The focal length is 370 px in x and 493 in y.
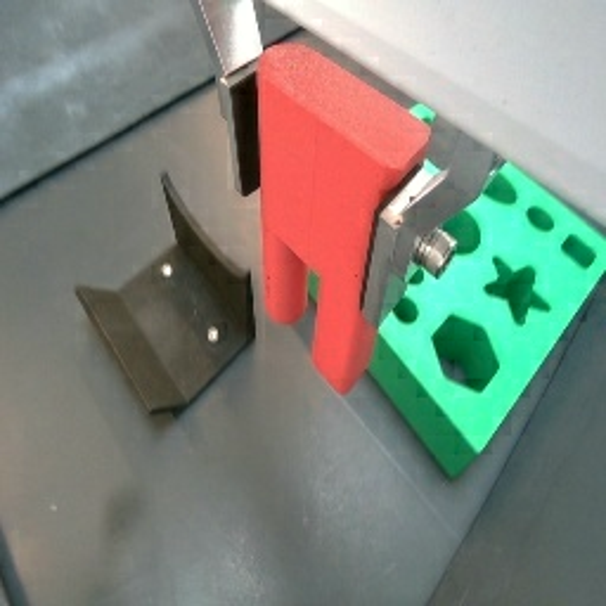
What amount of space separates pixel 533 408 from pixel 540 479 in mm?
68

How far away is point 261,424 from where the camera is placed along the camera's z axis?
311 mm

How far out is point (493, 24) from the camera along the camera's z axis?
0.200ft

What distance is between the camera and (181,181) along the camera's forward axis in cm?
43.5

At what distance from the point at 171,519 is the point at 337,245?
0.227 metres

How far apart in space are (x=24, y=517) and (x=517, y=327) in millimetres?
400

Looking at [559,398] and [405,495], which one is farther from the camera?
[559,398]

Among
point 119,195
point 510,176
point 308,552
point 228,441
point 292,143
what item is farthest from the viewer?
point 119,195

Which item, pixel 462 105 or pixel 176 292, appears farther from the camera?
pixel 176 292

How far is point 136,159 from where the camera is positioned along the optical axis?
0.449 m

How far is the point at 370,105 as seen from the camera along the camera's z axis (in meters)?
0.117

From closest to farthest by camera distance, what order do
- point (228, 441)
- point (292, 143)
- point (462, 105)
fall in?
1. point (462, 105)
2. point (292, 143)
3. point (228, 441)

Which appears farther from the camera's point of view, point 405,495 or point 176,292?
point 176,292

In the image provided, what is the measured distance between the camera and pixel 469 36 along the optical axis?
6.4 cm

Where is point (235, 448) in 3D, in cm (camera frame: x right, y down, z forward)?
(-4.9, 8.9, 30.1)

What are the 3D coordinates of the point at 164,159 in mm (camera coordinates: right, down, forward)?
(-161, -131, 450)

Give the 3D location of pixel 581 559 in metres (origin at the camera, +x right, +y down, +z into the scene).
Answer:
(0.172, 0.116, 0.221)

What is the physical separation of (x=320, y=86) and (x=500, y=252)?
11.07 inches

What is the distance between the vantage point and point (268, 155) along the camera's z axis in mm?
140

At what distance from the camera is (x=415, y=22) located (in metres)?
0.070

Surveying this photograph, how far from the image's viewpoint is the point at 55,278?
0.368 metres

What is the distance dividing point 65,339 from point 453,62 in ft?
1.208

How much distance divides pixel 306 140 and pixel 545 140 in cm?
7.4
